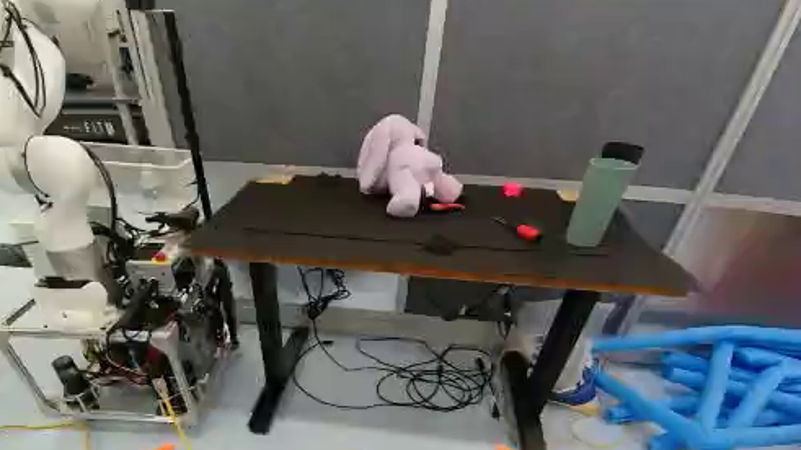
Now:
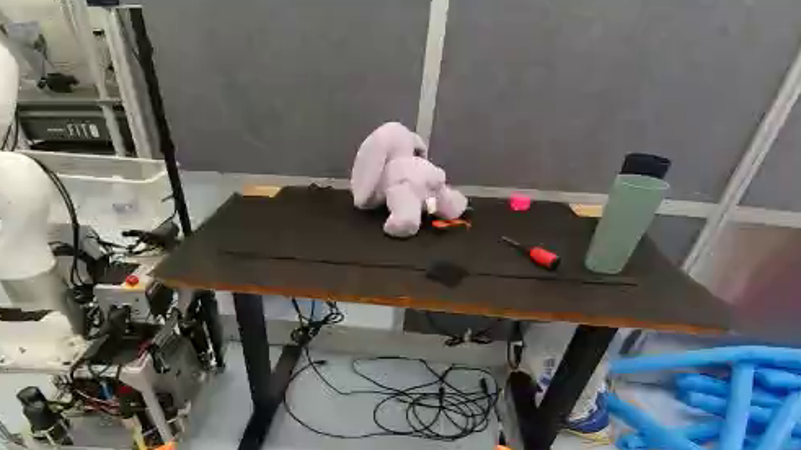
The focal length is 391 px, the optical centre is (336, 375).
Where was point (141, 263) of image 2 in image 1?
[165, 243]
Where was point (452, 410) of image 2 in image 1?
[450, 384]
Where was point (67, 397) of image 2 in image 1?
[96, 367]
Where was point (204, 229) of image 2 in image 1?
[224, 210]
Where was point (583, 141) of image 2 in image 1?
[569, 132]
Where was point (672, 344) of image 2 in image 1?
[657, 325]
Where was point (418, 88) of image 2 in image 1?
[418, 87]
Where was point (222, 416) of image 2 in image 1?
[237, 389]
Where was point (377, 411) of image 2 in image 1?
[380, 385]
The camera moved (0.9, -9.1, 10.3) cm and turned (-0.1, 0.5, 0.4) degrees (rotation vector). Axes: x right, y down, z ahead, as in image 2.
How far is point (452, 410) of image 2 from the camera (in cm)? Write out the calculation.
Match in image 1: (450, 384)
Lens distortion: small
Without the rotation = (450, 384) rotated by (0.1, -0.5, -0.4) degrees = (446, 383)
Disparity in y = 383 - 410 = -27 px
Pixels from centre = 383 - 375 = 8 px
Depth = (focal length * move down - pixels from centre * move ahead) / disparity = (391 * (-9.1) - 8 * 10.3) / (-27) = (-3558.1 - 82.4) / (-27) = -3640.5 / (-27) = 134.8 cm
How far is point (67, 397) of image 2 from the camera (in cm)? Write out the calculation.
Match in image 1: (96, 367)
Lens distortion: small
Without the rotation = (96, 367) rotated by (0.1, -0.5, -0.4) degrees = (91, 368)
Disparity in y = 368 - 397 = -29 px
Pixels from centre = 368 - 375 = -7 px
Depth = (focal length * move down - pixels from centre * move ahead) / disparity = (391 * (-9.1) - (-7) * 10.3) / (-29) = (-3558.1 - (-72.1)) / (-29) = -3486 / (-29) = 120.2 cm
